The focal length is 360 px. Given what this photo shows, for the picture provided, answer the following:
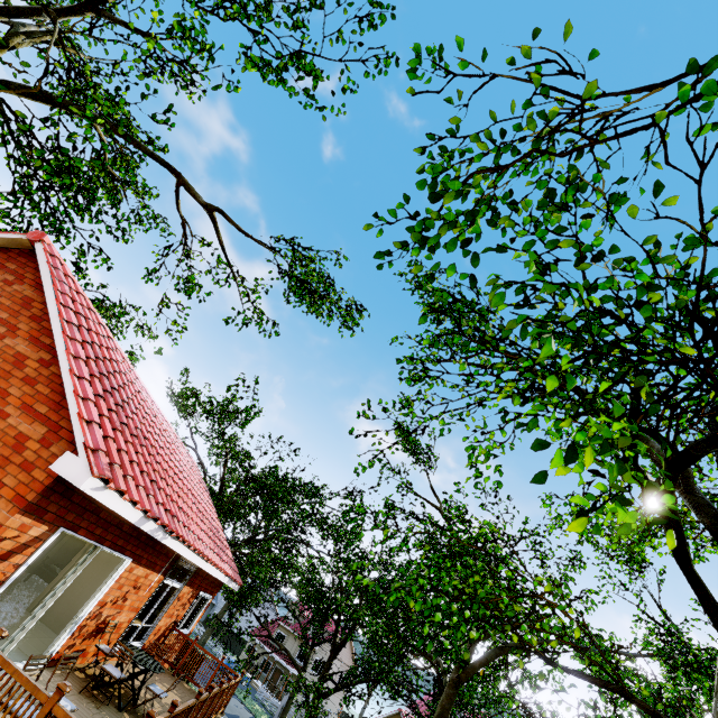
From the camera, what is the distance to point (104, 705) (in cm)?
719

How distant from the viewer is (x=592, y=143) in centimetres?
300

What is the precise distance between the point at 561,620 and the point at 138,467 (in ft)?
27.0

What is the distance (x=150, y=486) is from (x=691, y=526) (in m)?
11.2

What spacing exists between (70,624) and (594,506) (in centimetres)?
993

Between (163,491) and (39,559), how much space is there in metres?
7.86

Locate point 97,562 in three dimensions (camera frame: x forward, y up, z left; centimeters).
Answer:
(979, -555, 714)

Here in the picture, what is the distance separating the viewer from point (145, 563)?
8867 millimetres

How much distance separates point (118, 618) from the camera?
882 centimetres

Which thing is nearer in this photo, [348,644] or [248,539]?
[248,539]

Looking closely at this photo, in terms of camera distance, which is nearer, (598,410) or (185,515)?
(598,410)

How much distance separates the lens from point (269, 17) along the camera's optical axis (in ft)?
25.6

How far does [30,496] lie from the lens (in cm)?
522

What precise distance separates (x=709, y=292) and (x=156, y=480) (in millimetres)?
9653

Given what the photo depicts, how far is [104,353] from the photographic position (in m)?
8.61

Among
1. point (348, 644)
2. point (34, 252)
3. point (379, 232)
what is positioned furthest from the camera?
point (348, 644)

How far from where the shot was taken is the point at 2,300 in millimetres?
7395

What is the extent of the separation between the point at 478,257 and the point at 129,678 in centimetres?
1146

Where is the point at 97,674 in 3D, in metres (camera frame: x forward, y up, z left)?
(7.84, -6.89, 5.72)

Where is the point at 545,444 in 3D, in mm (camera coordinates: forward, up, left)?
(2273, -543, -1183)

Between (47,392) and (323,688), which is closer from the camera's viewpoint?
(47,392)

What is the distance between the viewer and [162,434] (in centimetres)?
1178

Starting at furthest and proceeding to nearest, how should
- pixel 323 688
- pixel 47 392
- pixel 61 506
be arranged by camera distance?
pixel 323 688 → pixel 47 392 → pixel 61 506
